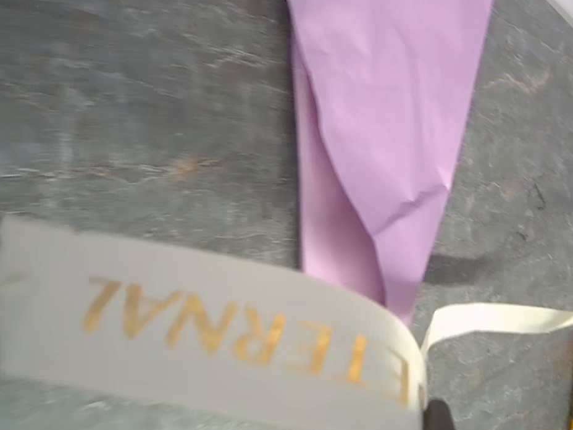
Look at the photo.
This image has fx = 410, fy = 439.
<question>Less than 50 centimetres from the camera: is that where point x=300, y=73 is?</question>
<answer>Yes.</answer>
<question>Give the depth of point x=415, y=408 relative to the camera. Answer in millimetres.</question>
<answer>It's 85 millimetres away.</answer>
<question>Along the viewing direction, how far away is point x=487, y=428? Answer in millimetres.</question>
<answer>Maybe 452 millimetres.</answer>
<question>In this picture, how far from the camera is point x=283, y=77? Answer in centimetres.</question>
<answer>It's 34.7 centimetres away.</answer>
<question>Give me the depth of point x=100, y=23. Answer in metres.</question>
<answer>0.296 metres or so.</answer>
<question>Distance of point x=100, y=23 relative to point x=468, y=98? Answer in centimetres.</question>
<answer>About 31.9 centimetres apart.</answer>
